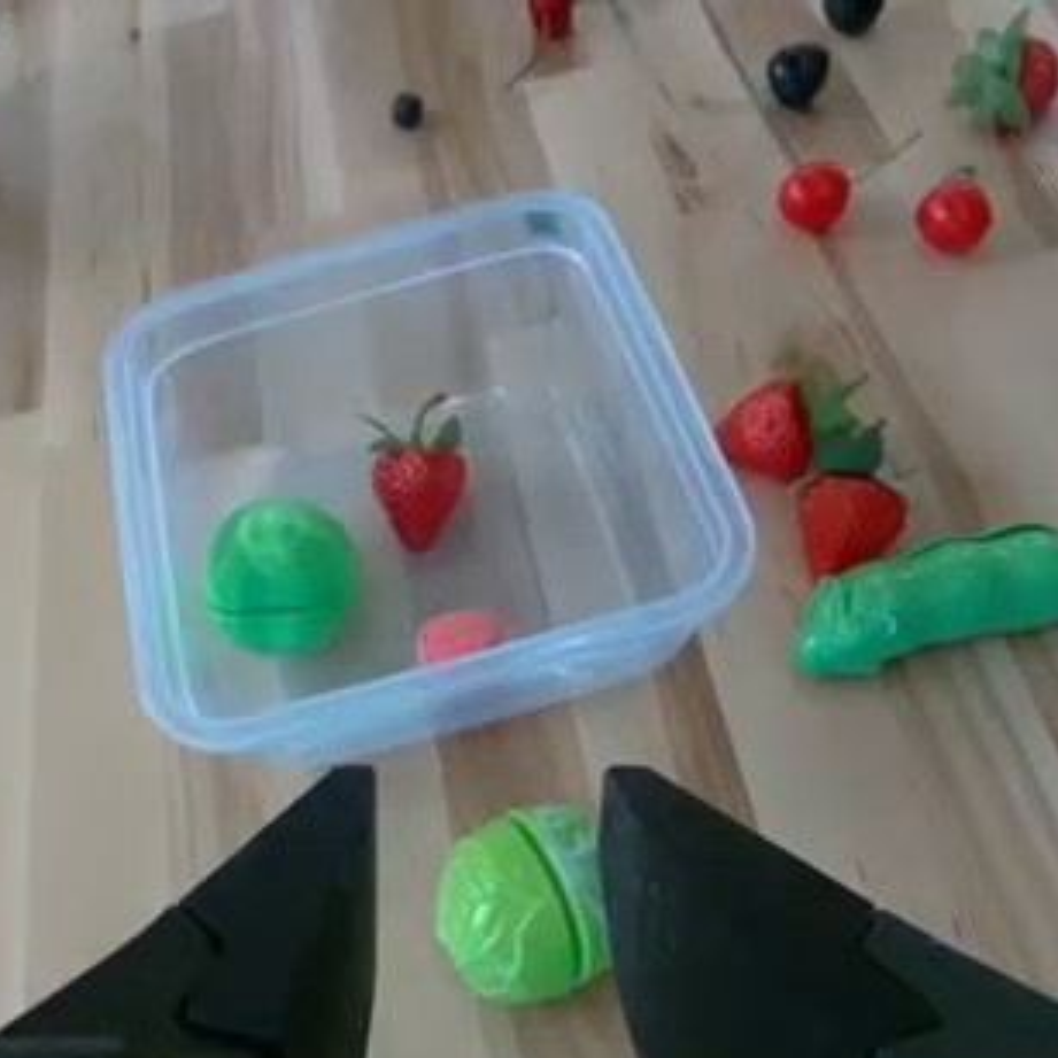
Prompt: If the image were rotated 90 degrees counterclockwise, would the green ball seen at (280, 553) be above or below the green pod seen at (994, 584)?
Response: Below

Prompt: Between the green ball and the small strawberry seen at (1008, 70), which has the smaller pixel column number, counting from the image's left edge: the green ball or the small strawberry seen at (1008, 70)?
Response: The green ball

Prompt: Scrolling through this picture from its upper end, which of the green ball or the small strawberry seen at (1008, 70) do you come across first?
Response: The small strawberry

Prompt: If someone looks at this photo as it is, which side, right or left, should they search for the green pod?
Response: Right

